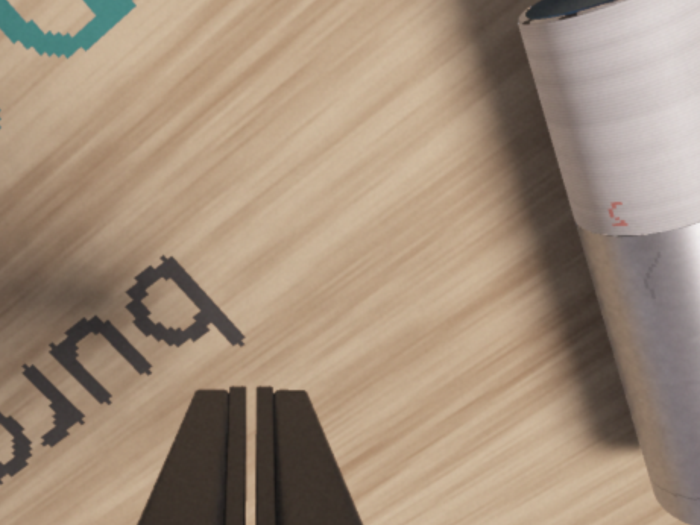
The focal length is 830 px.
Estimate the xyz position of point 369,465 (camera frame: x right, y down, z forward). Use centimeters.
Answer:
(0.3, 2.9, 11.8)

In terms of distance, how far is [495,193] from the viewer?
105mm

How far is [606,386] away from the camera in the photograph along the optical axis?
0.380 ft

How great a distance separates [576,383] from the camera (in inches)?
4.55

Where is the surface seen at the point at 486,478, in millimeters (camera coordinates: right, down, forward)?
(19, 31, 120)

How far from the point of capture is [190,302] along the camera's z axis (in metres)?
0.11

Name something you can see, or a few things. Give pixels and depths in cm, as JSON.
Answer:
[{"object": "battery", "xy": [674, 237], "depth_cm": 8.9}]

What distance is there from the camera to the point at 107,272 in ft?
0.34

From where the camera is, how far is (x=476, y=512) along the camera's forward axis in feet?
0.40

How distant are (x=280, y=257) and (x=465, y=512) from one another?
0.05 metres

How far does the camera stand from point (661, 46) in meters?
0.08

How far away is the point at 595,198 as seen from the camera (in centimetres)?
9.1
